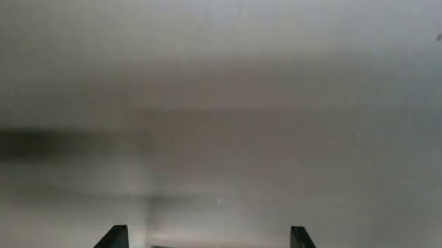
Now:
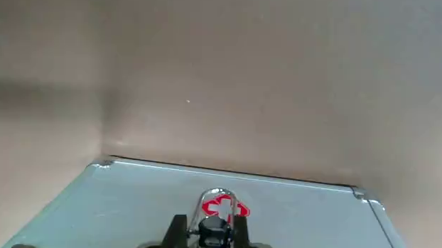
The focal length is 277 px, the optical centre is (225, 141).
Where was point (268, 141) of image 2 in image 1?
hidden
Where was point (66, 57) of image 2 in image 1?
[117, 172]
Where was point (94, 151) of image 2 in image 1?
[140, 244]
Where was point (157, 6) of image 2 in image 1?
[190, 131]
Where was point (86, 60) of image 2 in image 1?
[133, 173]
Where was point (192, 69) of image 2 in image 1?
[222, 177]
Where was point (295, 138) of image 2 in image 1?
[317, 226]
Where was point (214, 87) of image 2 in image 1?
[241, 189]
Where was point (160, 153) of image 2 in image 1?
[198, 243]
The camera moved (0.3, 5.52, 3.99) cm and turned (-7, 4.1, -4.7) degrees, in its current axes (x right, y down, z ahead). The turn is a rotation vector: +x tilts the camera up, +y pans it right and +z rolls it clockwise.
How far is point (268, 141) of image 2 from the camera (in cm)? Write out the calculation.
Match in image 1: hidden, so can't triangulate
Depth ≈ 23.0 cm
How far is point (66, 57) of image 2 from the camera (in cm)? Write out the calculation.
Match in image 1: (117, 172)
Lens distortion: small
Without the rotation = (117, 172) rotated by (7, -4.1, 4.7) degrees = (93, 128)
Disparity in y = 128 − 57 = 71 px
Pixels from centre = 128 − 141 = -13 px
Depth = (focal length × move down − pixels from centre × move ahead) ÷ disparity = (277 × 5.52 − (-13) × 3.99) ÷ 71 = (1529.04 − (-51.87)) ÷ 71 = 1580.91 ÷ 71 = 22.3 cm
